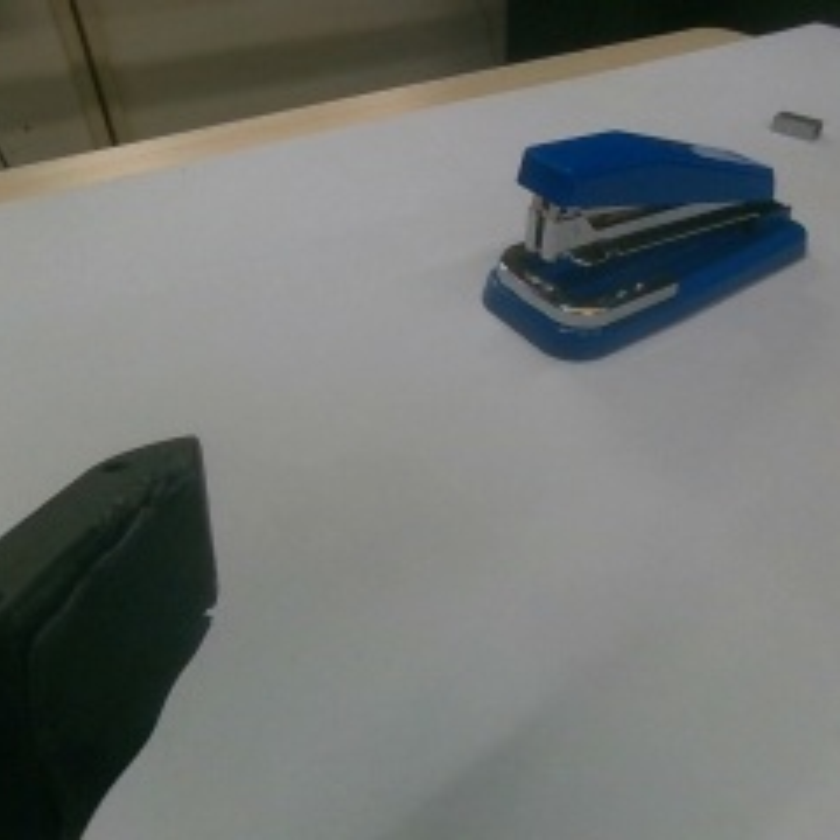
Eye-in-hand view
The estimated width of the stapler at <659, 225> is 6.9cm.
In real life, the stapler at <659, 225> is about 11.0cm long.
